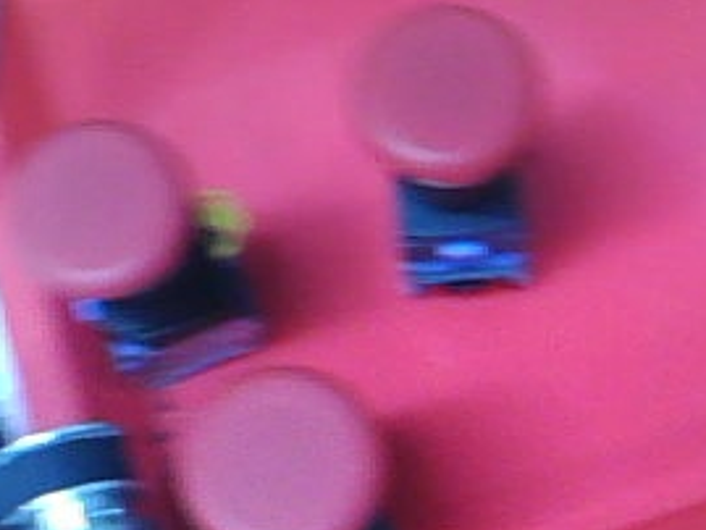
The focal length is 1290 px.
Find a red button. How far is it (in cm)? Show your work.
Location: (276, 460)
Edges: (174, 467), (384, 467)
Apparent span = 384 - 174 = 210 px
Actual span ≈ 3.9 cm
Depth = focal length × actual span / apparent span = 1290 × 3.9 / 210 = 24.0 cm
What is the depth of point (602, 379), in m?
0.317
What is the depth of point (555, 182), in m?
0.334
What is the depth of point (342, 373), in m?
0.324
